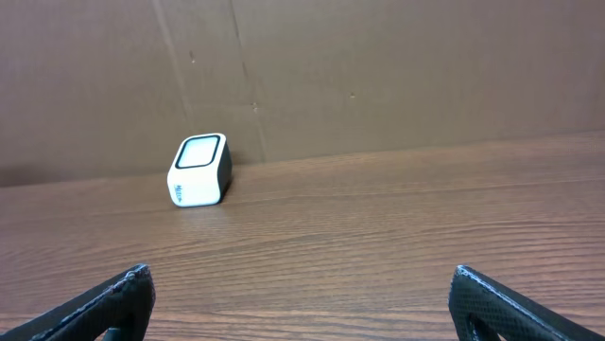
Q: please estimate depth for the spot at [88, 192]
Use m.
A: 0.662 m from the camera.
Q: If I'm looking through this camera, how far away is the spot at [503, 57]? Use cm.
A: About 52.3 cm from the camera.
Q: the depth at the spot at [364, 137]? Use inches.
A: I'd say 24.2 in.
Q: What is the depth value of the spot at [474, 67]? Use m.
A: Estimated at 0.536 m.
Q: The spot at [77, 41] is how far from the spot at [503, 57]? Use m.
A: Best guess: 0.804 m.
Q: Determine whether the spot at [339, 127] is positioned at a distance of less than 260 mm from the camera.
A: no
